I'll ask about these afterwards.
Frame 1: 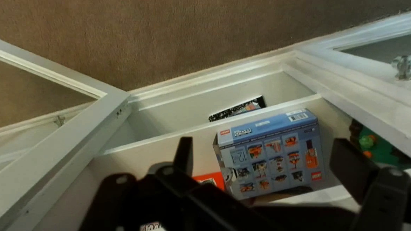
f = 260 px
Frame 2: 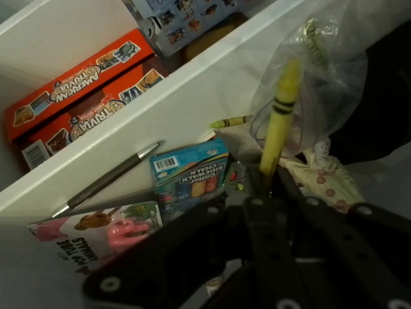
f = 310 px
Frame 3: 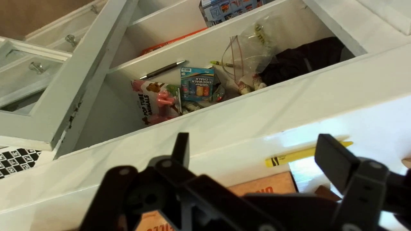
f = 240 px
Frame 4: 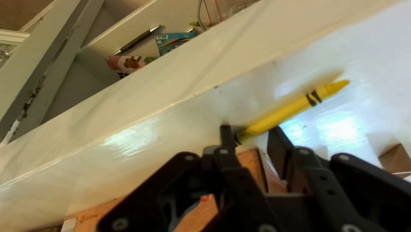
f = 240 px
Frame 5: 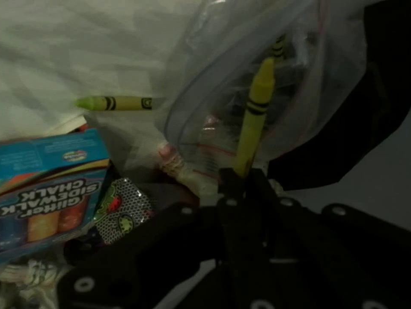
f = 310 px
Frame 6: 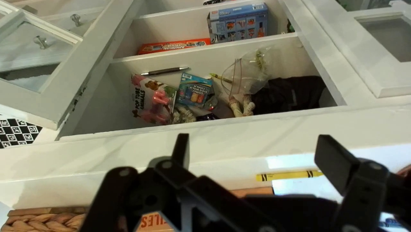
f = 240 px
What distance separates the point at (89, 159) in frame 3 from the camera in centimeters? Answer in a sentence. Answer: The depth at the point at (89, 159) in frame 3 is 31.3 centimetres.
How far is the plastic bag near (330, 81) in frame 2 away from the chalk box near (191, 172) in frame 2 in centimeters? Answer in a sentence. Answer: The actual distance between the plastic bag near (330, 81) in frame 2 and the chalk box near (191, 172) in frame 2 is close to 17.6 centimetres.
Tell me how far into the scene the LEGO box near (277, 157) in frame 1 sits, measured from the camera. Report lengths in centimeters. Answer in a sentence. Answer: The LEGO box near (277, 157) in frame 1 is at a depth of 49.4 centimetres.
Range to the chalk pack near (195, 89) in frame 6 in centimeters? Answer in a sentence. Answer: The camera is separated from the chalk pack near (195, 89) in frame 6 by 67.2 centimetres.
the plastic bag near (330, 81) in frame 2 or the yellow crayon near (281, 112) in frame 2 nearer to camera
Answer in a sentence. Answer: Of the two, the plastic bag near (330, 81) in frame 2 and the yellow crayon near (281, 112) in frame 2, the one nearest the camera is the yellow crayon.
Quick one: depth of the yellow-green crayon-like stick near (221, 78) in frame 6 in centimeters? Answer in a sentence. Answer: The distance from the camera to the yellow-green crayon-like stick near (221, 78) in frame 6 comes out to 66.7 centimetres.
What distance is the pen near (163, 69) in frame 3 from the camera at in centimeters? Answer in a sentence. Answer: The depth at the pen near (163, 69) in frame 3 is 61.6 centimetres.
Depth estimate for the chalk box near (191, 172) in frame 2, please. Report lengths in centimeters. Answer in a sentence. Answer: The chalk box near (191, 172) in frame 2 is at a depth of 35.2 centimetres.
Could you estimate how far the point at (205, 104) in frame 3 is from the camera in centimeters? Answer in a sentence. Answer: The distance between the lens and the point at (205, 104) in frame 3 is 68.0 centimetres.
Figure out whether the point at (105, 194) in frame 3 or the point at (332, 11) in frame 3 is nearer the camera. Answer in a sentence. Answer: Comparing how far the point at (332, 11) in frame 3 and the point at (105, 194) in frame 3 are from the camera, the nearer is the point at (105, 194) in frame 3.
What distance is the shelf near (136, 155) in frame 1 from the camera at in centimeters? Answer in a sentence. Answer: From where the picture was taken, the shelf near (136, 155) in frame 1 is about 56.8 centimetres away.
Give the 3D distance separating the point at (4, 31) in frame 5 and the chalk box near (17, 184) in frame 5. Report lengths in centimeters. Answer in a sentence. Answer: Measured in 3D, the distance from the point at (4, 31) in frame 5 to the chalk box near (17, 184) in frame 5 is 7.2 centimetres.
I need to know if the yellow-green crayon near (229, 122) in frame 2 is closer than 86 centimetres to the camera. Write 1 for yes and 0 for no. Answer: 1
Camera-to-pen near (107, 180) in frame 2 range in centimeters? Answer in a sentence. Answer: In camera coordinates, the pen near (107, 180) in frame 2 has a depth of 32.8 centimetres.
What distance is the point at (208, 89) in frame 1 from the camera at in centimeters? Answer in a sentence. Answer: The depth of the point at (208, 89) in frame 1 is 82.2 centimetres.
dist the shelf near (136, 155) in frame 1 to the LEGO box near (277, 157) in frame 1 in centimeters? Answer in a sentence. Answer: The estimated distance from the LEGO box near (277, 157) in frame 1 to the shelf near (136, 155) in frame 1 is 29.9 centimetres.
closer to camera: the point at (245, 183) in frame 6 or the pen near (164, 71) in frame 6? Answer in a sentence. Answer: From the camera's viewpoint, the closer of the point at (245, 183) in frame 6 and the pen near (164, 71) in frame 6 is the point at (245, 183) in frame 6.
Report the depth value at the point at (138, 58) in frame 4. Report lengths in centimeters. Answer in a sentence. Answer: From the lens, the point at (138, 58) in frame 4 is about 55.2 centimetres away.
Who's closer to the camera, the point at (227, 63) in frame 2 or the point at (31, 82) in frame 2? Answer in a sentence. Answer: Between the point at (227, 63) in frame 2 and the point at (31, 82) in frame 2, the one that comes first in depth is the point at (227, 63) in frame 2.
